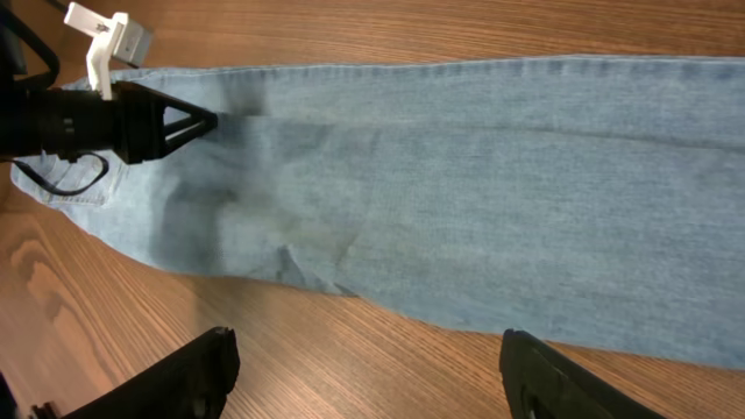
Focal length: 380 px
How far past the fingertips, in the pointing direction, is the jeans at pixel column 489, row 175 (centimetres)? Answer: 18.6 centimetres
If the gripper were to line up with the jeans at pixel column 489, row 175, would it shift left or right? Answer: right
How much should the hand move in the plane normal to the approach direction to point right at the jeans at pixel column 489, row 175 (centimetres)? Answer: right 8.6 centimetres; down 2.0 centimetres
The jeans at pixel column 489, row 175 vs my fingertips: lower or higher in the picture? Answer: higher
